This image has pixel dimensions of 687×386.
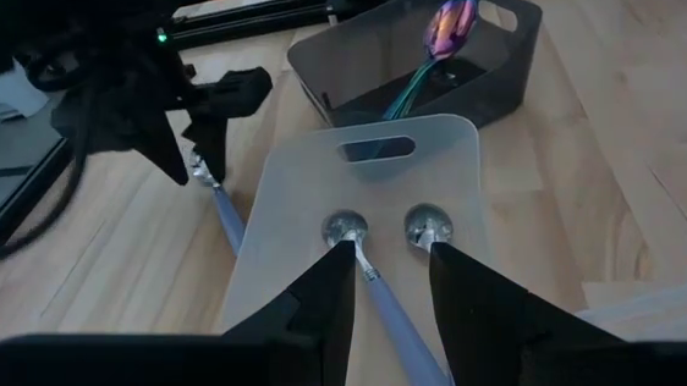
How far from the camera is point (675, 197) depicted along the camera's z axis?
0.851ft

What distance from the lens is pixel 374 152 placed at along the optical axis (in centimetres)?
28.4

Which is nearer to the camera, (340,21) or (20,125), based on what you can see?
(340,21)

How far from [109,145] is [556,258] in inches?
12.39

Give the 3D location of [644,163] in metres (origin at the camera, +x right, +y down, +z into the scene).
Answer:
(0.226, -0.023, 0.284)

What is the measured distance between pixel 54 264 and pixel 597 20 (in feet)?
1.97

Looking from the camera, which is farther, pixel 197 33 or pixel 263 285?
pixel 197 33

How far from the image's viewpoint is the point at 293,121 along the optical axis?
43.0cm

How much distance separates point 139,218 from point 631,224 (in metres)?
0.41

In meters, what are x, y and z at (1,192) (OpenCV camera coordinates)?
(-1.800, -0.003, 2.156)

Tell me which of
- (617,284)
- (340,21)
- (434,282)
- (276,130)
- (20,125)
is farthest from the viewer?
(20,125)

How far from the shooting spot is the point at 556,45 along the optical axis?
40.5 cm

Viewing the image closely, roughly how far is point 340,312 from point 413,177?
0.23m

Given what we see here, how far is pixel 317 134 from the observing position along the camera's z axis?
27.4 cm

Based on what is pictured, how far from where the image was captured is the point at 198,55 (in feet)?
1.99

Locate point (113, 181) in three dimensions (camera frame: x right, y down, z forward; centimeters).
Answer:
(-25.0, -1.3, 44.1)

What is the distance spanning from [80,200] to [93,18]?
24.2cm

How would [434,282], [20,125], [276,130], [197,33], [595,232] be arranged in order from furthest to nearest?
[20,125]
[197,33]
[276,130]
[595,232]
[434,282]

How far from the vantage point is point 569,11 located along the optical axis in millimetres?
441

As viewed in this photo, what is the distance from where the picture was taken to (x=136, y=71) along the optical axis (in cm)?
28.2

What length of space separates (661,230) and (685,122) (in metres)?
0.11

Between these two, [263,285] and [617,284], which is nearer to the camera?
[617,284]

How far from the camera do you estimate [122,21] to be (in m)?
0.27
